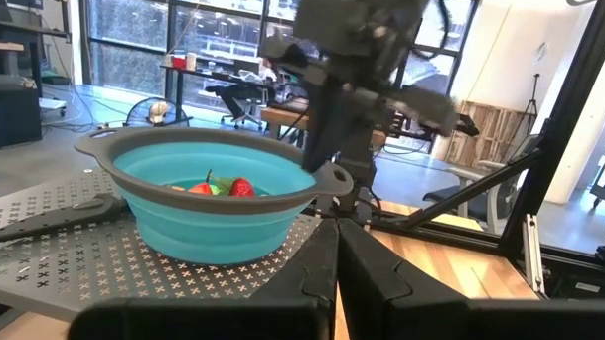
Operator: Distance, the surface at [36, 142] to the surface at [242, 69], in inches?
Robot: approx. 82.3 in
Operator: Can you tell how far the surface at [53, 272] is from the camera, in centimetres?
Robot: approx. 23.9 cm
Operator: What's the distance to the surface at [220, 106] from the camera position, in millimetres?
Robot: approx. 3936 mm
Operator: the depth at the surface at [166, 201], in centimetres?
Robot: approx. 22.3 cm
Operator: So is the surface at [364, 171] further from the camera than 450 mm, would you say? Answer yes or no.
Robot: yes
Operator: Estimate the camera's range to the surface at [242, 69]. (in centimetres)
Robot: approx. 363.0 cm
